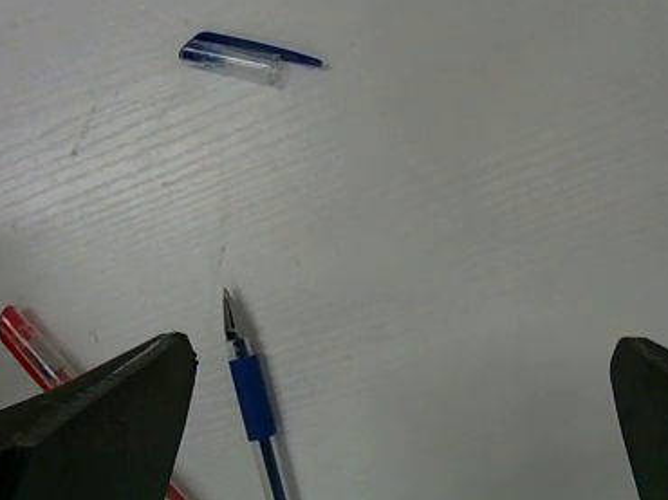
Give me the depth of the spot at (224, 419). (Unit: millimeters)

approximately 257 mm

How far off is the spot at (585, 398) from the spot at (573, 219), in millimeters?

approximately 62 mm

The spot at (502, 376) from the spot at (519, 163), distance, in millimeters?

approximately 74 mm

How long would a straight line from the spot at (481, 405) to the spot at (213, 46) be, in millimeters?

approximately 158 mm

Report the depth value at the spot at (481, 405). (Unit: millimeters)

approximately 243 mm

How far does the camera sit from the spot at (573, 219), in millimeters?

approximately 239 mm

Checking: how far is the spot at (213, 46) from my camera right now, in millimeters?

approximately 259 mm

